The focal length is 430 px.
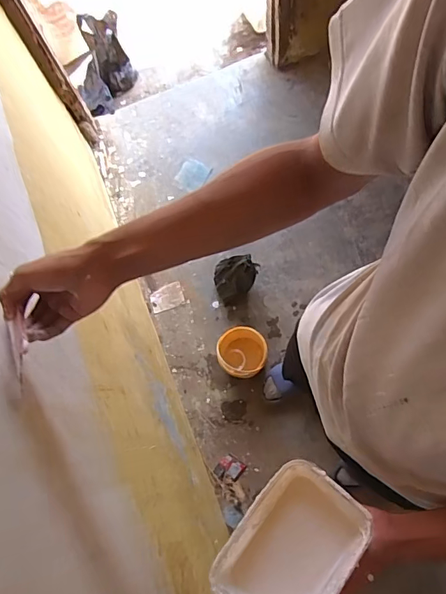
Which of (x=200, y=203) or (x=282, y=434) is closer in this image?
(x=200, y=203)

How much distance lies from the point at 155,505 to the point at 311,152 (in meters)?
0.66

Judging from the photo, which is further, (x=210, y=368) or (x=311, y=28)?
(x=311, y=28)

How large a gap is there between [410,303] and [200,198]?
9.58 inches

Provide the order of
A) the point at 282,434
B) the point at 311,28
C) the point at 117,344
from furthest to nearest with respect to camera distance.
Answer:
the point at 311,28 > the point at 282,434 > the point at 117,344

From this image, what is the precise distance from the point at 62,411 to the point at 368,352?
1.398 ft

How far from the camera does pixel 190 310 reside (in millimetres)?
1562

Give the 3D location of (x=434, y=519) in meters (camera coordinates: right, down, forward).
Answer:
(0.225, 0.236, 0.421)

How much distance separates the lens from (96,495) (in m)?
0.59

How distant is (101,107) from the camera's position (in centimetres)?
180.0

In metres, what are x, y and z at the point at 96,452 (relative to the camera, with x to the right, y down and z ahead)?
(-0.194, 0.241, 0.645)

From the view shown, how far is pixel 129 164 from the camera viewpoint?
1.73m

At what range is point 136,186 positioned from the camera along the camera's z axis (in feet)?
5.62

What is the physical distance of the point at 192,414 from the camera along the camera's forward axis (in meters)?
1.44

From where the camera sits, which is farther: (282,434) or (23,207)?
(282,434)

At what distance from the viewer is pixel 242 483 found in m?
1.36

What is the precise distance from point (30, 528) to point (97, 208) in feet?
4.04

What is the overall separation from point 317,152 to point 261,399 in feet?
3.67

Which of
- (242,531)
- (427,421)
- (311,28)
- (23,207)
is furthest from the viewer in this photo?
(311,28)

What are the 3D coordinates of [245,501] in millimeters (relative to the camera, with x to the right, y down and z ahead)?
(73, 673, 1329)

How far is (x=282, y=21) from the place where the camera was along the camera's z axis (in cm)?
167.1

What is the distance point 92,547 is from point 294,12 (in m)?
1.82

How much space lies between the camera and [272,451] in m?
1.40
